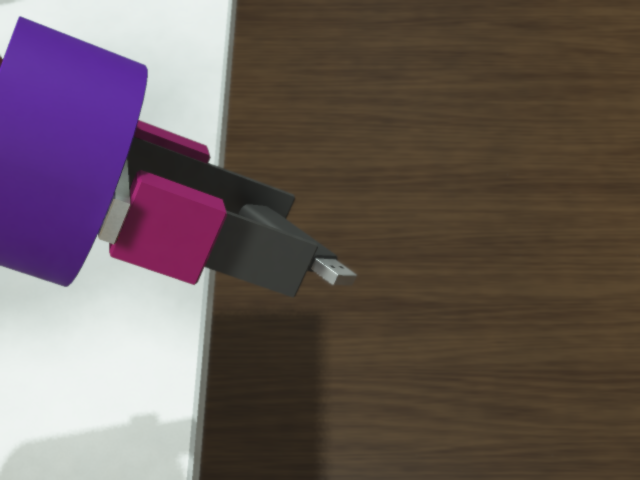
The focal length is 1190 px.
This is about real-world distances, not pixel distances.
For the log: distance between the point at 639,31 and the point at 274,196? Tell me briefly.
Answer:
Around 1.69 m, point to point.
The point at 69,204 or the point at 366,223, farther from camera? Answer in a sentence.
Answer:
I'd go with the point at 366,223.
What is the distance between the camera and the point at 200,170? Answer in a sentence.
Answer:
Its depth is about 0.46 m.
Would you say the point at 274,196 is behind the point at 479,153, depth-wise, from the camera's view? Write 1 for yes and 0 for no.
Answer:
0
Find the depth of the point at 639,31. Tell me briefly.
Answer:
Maybe 2.02 m.
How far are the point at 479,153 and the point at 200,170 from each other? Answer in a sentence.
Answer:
I get 1.39 m.
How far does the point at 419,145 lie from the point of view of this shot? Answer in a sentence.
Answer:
It's 1.82 m away.
